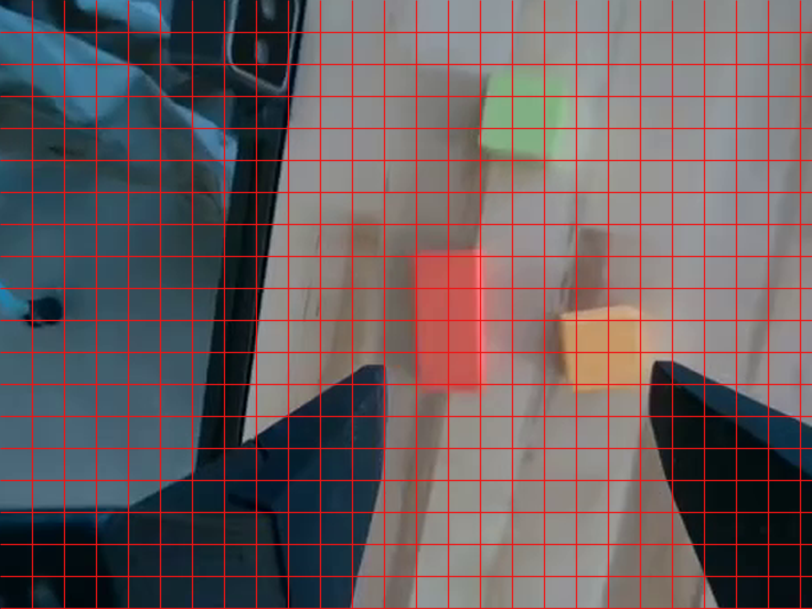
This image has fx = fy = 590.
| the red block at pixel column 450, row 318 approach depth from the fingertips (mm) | 132 |
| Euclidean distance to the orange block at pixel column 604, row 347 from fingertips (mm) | 130 |
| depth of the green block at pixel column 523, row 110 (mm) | 224 |
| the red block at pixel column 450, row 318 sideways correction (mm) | 18 to the left |
